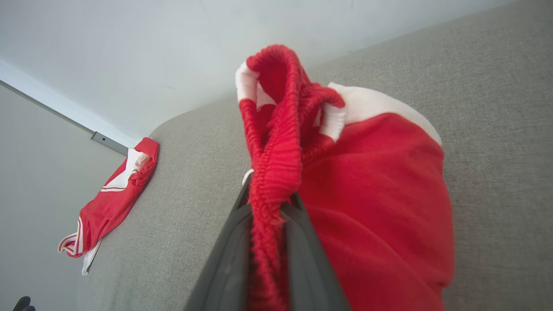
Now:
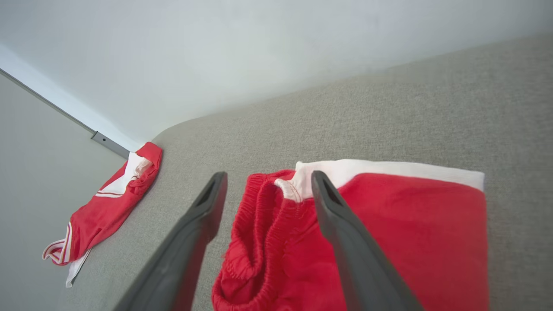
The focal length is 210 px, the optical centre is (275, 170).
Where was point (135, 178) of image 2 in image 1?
[135, 171]
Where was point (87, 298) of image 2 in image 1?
[102, 282]
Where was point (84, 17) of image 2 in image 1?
[72, 20]
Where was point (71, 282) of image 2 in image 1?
[86, 270]
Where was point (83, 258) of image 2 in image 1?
[95, 248]
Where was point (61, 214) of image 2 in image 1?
[70, 213]
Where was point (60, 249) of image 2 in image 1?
[73, 242]
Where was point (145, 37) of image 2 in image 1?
[132, 35]
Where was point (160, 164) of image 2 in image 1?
[157, 157]
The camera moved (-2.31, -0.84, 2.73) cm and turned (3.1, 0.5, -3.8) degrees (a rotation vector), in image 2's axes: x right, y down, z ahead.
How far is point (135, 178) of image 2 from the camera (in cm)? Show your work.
Same point in image 1: (135, 171)
Lens distortion: small
Corrected for the turn = (135, 171) rotated by (-3.1, -0.5, 3.8) degrees = (132, 173)
Parallax in y = 173 - 178 = -5 px, too small to triangulate
Depth by eye: about 38.6 cm
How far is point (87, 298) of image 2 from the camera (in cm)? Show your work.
Same point in image 1: (102, 282)
Lens distortion: too large to triangulate
Depth by eye: about 31.8 cm
